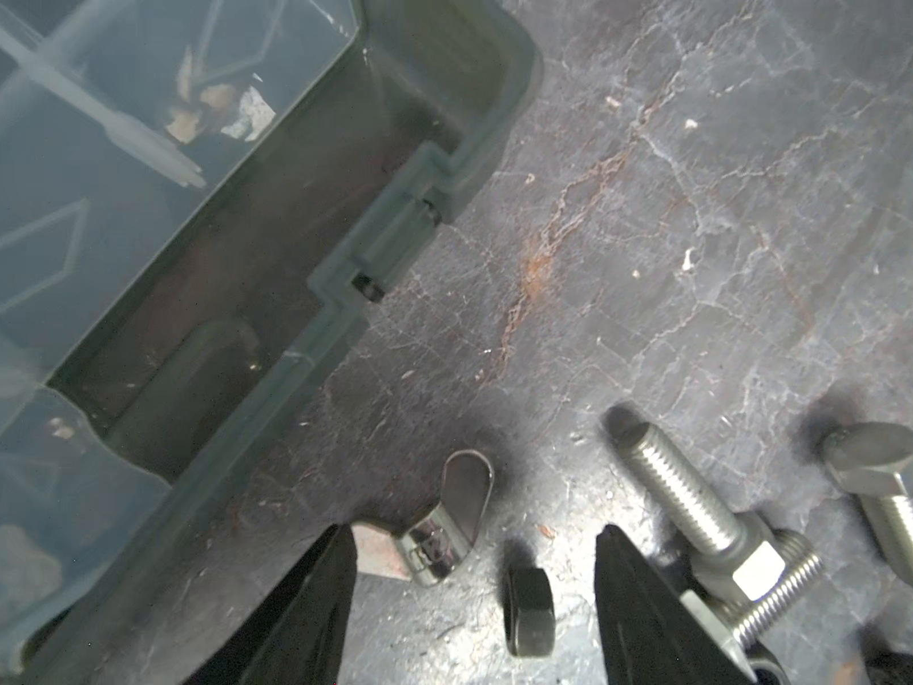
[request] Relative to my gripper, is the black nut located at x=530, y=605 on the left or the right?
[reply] Right.
